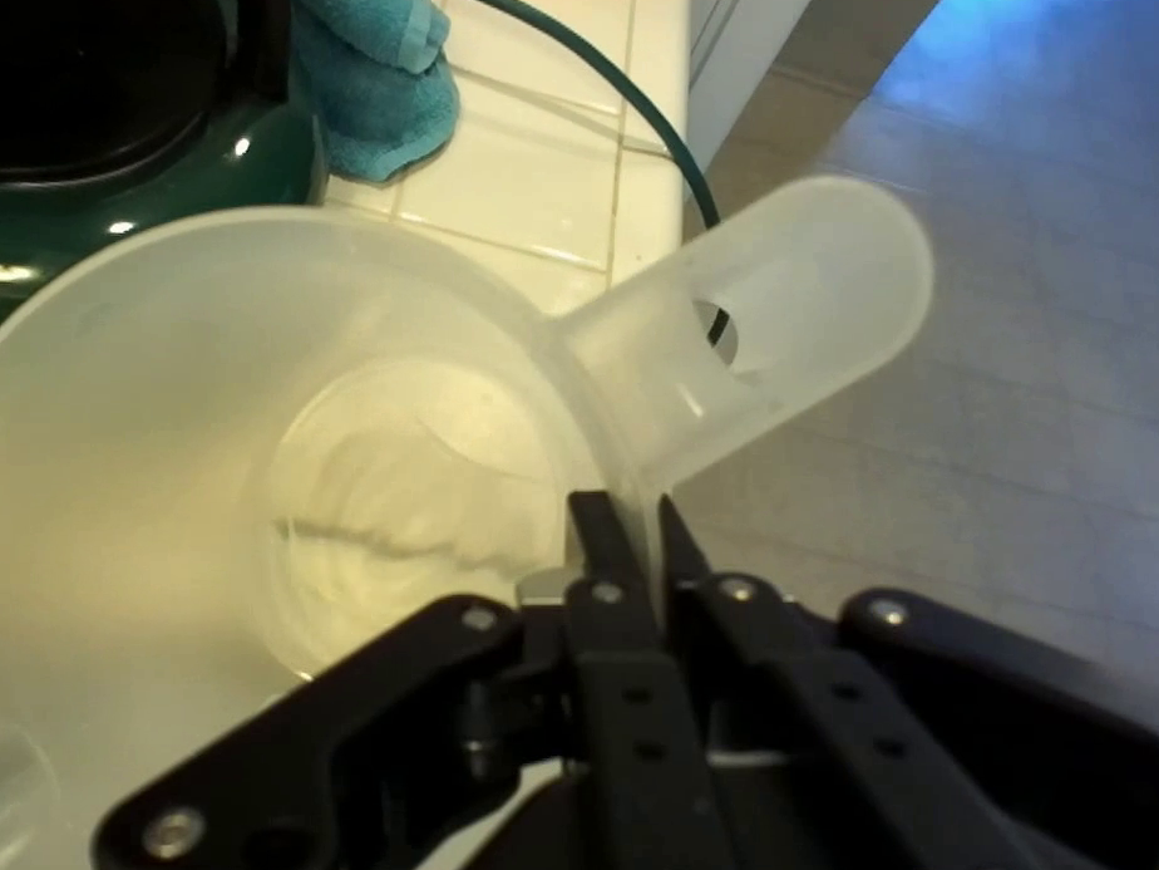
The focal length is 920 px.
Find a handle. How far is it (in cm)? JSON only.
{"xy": [810, 265], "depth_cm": 15.1}
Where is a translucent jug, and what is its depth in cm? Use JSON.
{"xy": [276, 431], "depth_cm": 20.5}
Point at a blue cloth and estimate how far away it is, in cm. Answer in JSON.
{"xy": [370, 26], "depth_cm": 40.4}
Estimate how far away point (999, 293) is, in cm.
192.2
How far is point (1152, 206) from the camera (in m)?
2.188
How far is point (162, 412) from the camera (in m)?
0.196
